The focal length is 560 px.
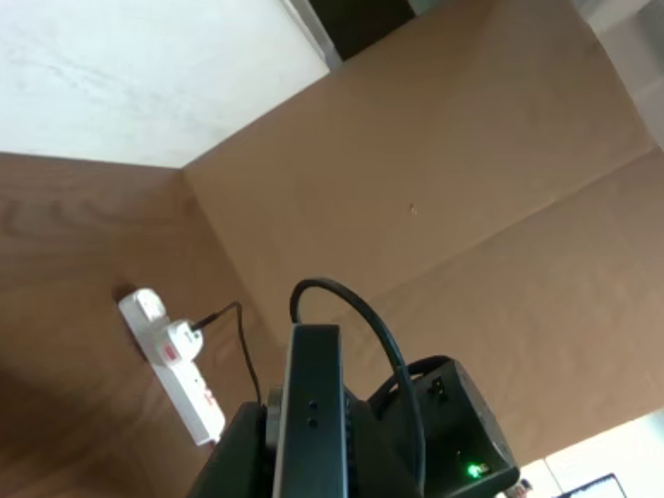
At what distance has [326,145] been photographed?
1.043 metres

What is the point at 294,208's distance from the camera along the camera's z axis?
106.9 cm

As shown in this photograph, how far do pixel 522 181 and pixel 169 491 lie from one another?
29.13 inches

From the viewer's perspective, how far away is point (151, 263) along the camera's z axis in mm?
818

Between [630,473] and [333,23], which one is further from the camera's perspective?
[630,473]

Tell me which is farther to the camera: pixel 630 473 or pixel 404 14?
pixel 630 473

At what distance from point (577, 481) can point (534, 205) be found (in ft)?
9.215

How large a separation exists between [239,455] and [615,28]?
3.610 m

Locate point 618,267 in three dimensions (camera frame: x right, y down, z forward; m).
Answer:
(0.485, 0.030, 0.965)

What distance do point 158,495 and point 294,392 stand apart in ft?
1.900

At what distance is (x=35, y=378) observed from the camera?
50.3 cm

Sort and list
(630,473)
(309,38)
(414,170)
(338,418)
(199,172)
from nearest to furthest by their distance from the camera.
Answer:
(338,418) → (309,38) → (414,170) → (199,172) → (630,473)

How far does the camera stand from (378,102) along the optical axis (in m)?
1.016

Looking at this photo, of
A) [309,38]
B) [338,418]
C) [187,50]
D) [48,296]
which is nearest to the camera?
[338,418]

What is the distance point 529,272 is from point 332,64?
51.1cm

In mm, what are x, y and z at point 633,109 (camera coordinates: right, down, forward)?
(498, -232, 932)

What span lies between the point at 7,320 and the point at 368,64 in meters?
0.745

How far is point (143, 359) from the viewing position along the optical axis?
676mm

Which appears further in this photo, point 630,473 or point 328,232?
point 630,473

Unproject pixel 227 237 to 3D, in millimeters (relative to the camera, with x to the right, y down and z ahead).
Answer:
(-210, -23, 1106)

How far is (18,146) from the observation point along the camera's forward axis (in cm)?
63.6

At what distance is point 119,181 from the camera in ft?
2.797

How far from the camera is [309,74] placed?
0.987m
